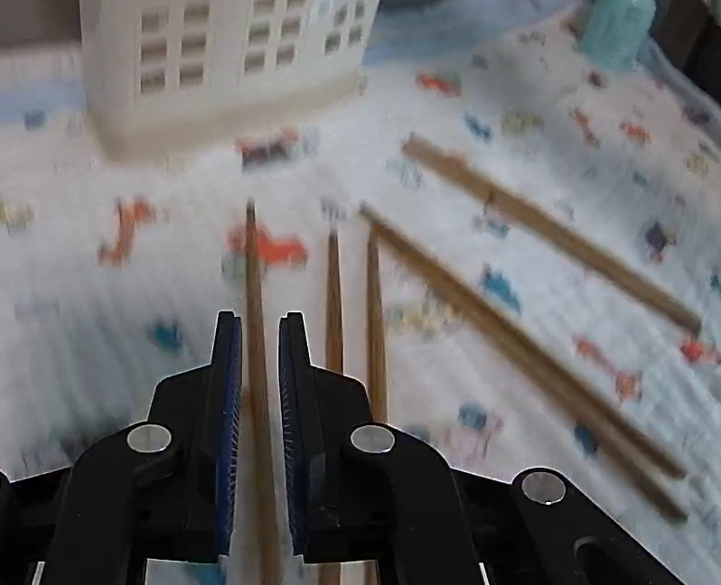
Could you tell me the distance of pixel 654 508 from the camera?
0.790ft

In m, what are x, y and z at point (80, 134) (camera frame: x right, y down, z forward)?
(-0.167, -0.092, 0.294)

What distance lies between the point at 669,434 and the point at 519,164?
0.213 metres

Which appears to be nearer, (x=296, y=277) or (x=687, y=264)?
(x=296, y=277)

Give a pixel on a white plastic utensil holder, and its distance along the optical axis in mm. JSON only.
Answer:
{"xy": [226, 22], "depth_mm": 257}

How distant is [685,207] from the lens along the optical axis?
408 millimetres

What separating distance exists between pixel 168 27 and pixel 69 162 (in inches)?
4.03

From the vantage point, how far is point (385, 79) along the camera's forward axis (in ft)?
1.344

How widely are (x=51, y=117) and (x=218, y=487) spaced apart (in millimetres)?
310

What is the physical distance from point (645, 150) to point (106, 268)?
1.470 feet

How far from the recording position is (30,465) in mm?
184

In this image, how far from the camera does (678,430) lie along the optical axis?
0.273 m

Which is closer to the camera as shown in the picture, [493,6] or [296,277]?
[296,277]

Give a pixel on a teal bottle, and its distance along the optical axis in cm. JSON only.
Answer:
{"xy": [622, 17], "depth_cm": 50.5}

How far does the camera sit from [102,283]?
0.242 metres

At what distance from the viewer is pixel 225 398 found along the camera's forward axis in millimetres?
95

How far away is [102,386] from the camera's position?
21.4 centimetres

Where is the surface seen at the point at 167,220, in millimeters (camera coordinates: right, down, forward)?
(-100, -36, 275)

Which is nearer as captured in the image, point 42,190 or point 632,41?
point 42,190
